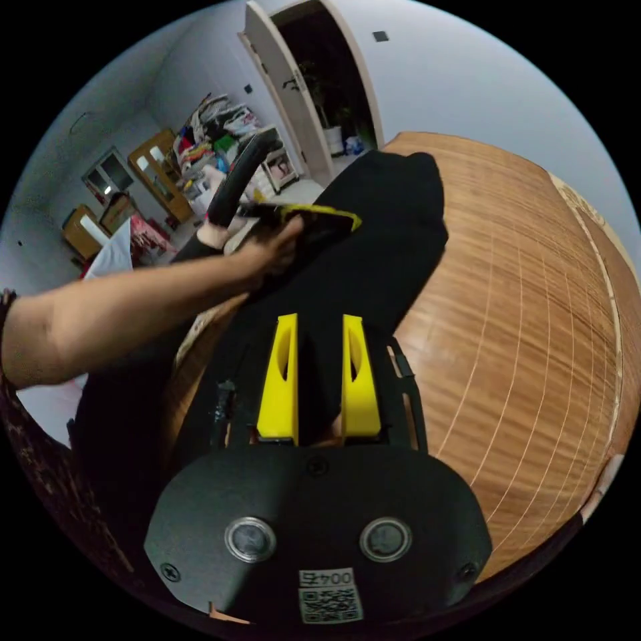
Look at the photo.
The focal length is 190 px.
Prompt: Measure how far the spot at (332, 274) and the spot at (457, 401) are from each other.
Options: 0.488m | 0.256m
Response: 0.256m

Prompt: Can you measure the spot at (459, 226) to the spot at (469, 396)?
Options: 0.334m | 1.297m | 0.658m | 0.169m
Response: 0.334m

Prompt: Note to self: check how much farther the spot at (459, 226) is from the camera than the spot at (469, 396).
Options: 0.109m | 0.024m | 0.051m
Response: 0.109m

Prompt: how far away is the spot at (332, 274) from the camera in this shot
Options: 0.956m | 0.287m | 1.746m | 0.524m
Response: 0.287m

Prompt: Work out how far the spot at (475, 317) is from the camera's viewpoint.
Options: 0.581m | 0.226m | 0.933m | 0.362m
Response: 0.226m

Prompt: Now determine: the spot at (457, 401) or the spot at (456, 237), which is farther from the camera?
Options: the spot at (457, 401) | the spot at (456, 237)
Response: the spot at (456, 237)

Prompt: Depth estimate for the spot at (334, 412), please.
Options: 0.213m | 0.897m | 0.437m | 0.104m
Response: 0.213m

